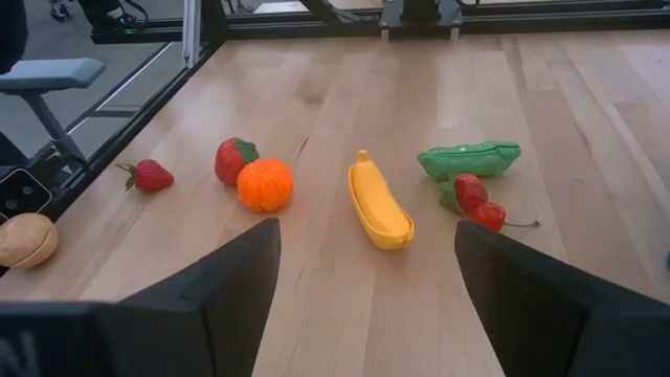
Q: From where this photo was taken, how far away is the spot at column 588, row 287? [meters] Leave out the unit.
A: 0.066
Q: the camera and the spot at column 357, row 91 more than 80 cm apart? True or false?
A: false
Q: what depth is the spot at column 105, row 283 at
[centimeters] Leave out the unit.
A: 28.7
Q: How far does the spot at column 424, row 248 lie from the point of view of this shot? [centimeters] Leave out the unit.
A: 27.9
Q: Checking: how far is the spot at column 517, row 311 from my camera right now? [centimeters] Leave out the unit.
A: 7.7
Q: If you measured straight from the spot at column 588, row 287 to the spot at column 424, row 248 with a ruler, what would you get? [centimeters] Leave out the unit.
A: 21.7
